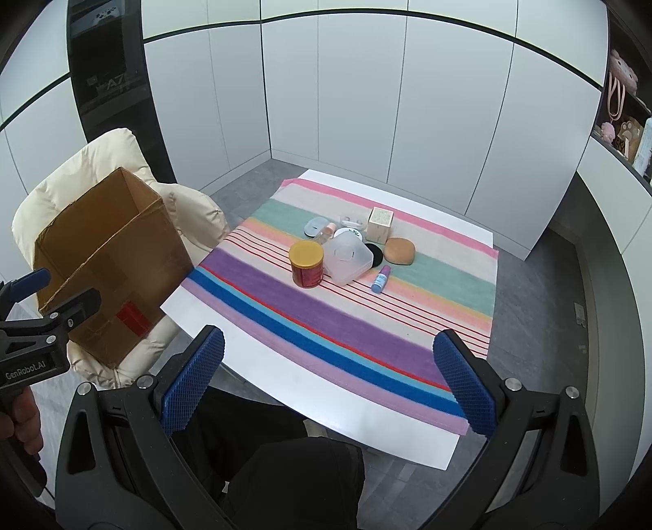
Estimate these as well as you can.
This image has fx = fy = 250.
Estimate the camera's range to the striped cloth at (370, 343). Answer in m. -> Approx. 0.359 metres
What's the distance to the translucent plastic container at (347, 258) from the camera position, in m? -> Approx. 0.428 metres
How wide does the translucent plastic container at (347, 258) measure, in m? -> Approx. 0.082 metres
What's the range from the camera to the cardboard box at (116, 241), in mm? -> Approx. 276 millimetres
